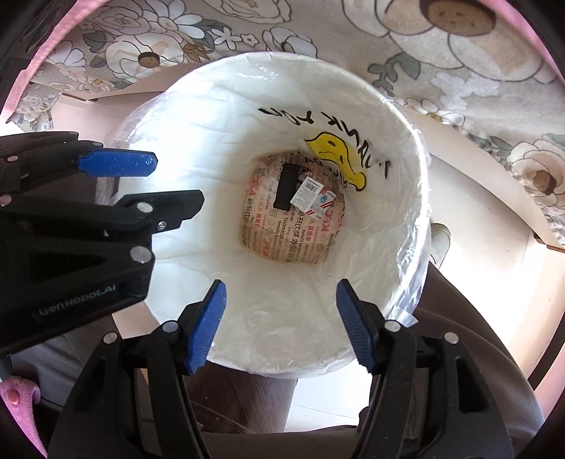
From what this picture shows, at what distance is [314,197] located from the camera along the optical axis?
0.356 meters

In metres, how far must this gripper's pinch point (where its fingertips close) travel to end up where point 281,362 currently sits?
0.065

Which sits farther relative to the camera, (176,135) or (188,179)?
(188,179)

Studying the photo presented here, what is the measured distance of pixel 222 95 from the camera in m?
0.165

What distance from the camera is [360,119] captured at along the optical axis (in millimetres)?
147

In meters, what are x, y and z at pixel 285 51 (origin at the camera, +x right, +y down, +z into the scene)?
(0.004, -0.130, 0.117)

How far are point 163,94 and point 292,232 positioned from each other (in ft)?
1.055

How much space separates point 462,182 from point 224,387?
59.9 cm

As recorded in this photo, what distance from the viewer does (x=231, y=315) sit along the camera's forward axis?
0.689 ft

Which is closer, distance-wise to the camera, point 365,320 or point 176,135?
point 365,320

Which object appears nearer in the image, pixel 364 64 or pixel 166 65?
pixel 364 64

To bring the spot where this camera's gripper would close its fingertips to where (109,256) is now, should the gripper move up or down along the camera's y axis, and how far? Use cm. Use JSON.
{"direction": "up", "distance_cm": 2.9}

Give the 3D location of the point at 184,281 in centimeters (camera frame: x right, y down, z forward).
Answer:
(-10.0, 5.2, 20.7)

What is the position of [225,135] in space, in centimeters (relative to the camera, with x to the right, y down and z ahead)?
(-6.6, -11.5, 23.9)

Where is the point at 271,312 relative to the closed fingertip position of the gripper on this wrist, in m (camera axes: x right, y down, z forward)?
(-0.010, 0.053, 0.097)

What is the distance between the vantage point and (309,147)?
0.960 feet

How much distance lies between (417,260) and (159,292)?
210 millimetres

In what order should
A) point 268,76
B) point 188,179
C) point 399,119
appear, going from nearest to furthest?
point 399,119
point 268,76
point 188,179

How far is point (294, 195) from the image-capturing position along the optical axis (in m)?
0.357

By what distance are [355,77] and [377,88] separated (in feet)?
0.066

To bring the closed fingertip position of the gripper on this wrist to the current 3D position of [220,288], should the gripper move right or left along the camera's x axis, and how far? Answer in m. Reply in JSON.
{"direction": "left", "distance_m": 0.033}

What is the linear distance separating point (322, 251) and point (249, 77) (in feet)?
1.021

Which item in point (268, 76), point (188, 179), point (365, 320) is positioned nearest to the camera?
point (365, 320)

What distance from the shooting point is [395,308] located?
0.114 meters

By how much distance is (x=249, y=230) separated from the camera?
0.416 m

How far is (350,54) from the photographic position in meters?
0.089

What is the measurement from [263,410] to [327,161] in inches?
16.07
